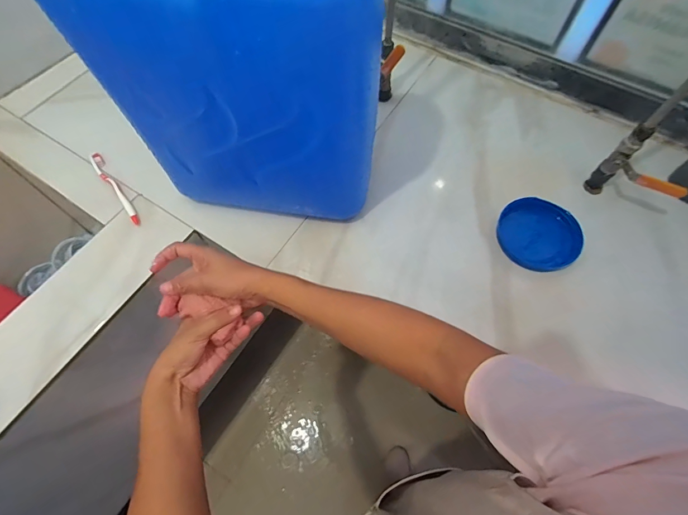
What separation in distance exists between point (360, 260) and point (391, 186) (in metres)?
0.153

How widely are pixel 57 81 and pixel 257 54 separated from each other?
690mm

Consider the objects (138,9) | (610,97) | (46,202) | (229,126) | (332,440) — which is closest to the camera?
(138,9)

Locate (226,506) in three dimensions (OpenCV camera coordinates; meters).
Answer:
(-0.387, 0.823, 1.174)

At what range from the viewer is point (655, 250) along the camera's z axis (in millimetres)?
576

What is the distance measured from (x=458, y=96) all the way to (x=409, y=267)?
0.383 meters

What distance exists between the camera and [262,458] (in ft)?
4.070

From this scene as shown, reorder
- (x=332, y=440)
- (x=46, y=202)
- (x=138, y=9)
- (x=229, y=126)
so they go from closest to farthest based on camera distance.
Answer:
(x=138, y=9) < (x=229, y=126) < (x=46, y=202) < (x=332, y=440)

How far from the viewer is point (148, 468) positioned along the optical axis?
0.332 metres

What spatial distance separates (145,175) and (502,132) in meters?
0.659

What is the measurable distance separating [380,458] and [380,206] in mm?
1001

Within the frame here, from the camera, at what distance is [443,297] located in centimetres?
53.5

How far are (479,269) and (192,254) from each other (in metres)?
0.412

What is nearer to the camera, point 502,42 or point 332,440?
point 502,42

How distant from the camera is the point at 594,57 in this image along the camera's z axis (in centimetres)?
62.1

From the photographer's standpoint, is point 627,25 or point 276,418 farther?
point 276,418

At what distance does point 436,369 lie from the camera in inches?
13.54

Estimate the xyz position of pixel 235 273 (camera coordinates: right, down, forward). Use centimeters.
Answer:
(-12.3, 1.8, 40.4)

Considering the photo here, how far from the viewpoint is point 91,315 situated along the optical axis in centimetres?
53.3

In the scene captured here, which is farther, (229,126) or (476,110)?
(476,110)

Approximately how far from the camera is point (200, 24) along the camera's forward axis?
0.996ft

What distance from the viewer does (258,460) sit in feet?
4.064

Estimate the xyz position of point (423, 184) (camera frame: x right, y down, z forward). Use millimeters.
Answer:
(139, -127, 614)
